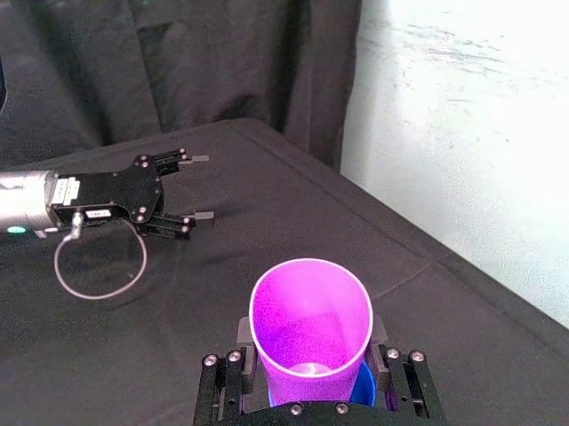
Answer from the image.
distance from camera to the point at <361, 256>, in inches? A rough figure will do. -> 17 inches
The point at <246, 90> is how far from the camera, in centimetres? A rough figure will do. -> 79 centimetres
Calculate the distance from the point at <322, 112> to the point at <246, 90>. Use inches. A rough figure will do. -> 7 inches
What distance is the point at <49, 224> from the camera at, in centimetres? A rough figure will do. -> 33 centimetres
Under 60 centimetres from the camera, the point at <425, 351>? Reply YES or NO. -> YES
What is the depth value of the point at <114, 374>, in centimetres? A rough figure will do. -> 32 centimetres
